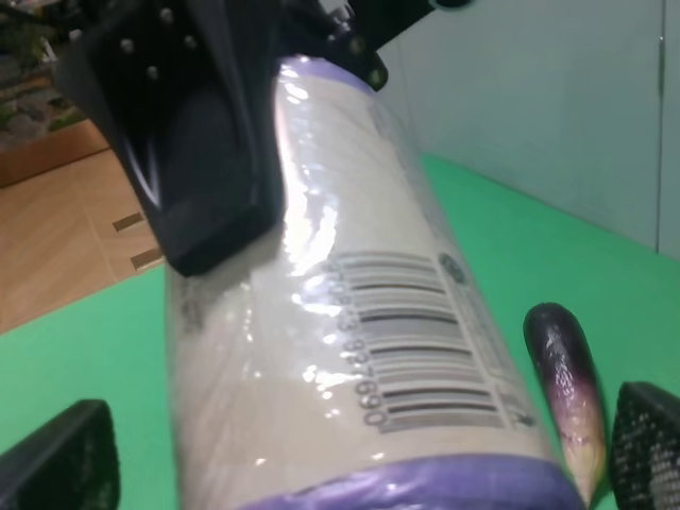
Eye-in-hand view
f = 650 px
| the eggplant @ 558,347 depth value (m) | 0.474 |
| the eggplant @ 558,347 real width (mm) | 34 |
